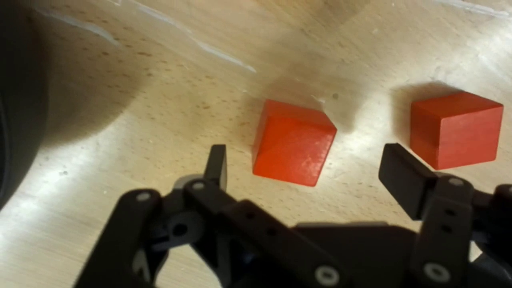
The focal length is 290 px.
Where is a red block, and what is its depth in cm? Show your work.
Position in the image: (294, 148)
Edge pixels: (285, 181), (302, 106)
Size in pixels = sqrt((302 - 285)**2 + (181 - 106)**2) = 77 px
Physical size ~ 4.3 cm
Depth = focal length * physical size / size in pixels = 290 * 4.3 / 77 = 16.2 cm
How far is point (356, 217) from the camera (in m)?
0.209
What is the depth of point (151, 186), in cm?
19.3
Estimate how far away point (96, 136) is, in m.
0.177
